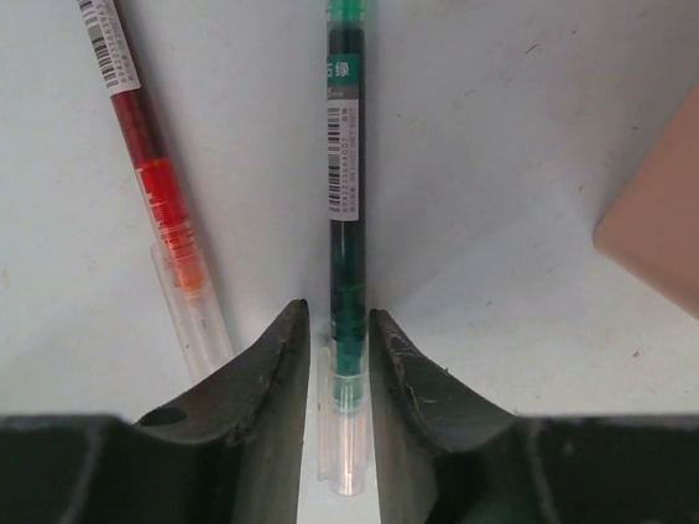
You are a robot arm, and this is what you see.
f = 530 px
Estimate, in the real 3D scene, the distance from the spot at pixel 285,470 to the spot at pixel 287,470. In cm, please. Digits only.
0.8

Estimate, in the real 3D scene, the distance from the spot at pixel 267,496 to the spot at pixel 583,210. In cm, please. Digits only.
10.6

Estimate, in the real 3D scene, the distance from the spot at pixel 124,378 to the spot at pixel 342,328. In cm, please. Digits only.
7.2

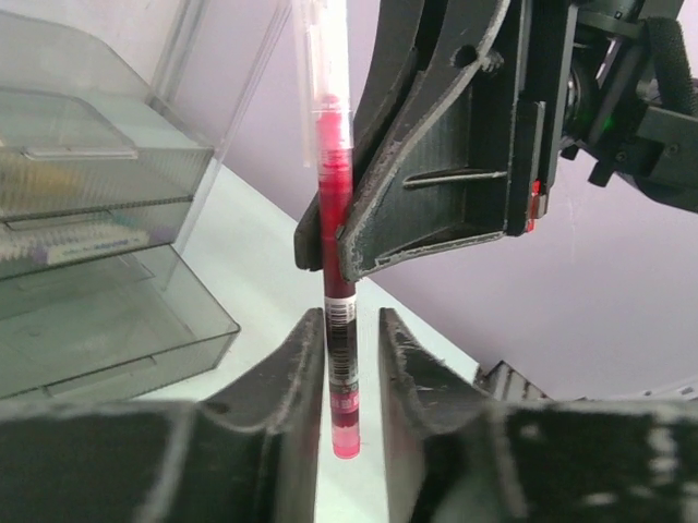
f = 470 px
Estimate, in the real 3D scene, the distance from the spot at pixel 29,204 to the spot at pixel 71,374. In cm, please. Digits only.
13.2

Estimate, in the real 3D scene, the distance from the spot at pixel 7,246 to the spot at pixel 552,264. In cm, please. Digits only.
60.8

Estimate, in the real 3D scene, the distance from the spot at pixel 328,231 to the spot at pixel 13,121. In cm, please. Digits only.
35.4

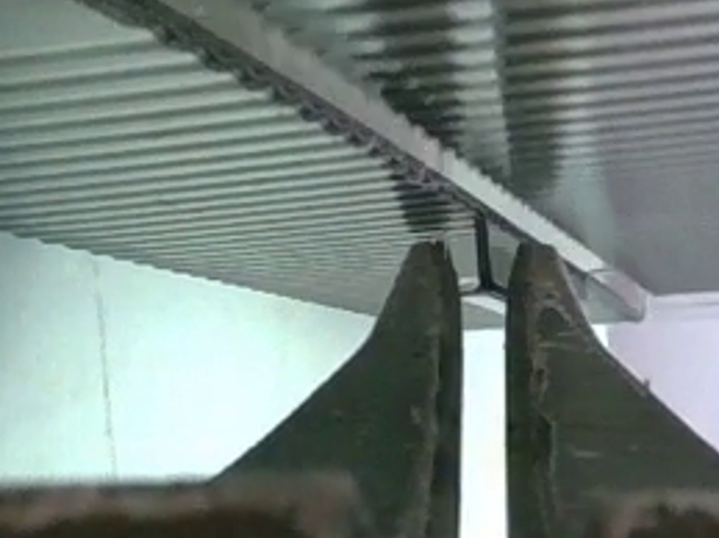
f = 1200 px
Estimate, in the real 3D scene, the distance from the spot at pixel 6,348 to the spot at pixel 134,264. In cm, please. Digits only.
3.0

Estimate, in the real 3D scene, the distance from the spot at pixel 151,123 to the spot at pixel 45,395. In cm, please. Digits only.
6.2

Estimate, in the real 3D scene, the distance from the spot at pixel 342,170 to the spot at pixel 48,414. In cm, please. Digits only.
5.6

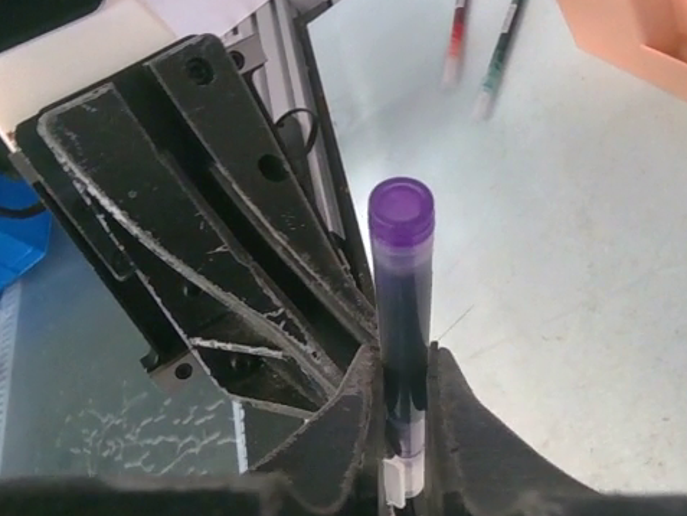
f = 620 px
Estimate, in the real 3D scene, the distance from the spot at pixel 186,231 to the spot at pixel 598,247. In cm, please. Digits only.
31.4

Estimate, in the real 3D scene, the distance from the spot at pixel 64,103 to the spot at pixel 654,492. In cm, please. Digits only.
35.0

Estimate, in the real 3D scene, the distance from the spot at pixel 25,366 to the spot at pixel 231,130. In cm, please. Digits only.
69.3

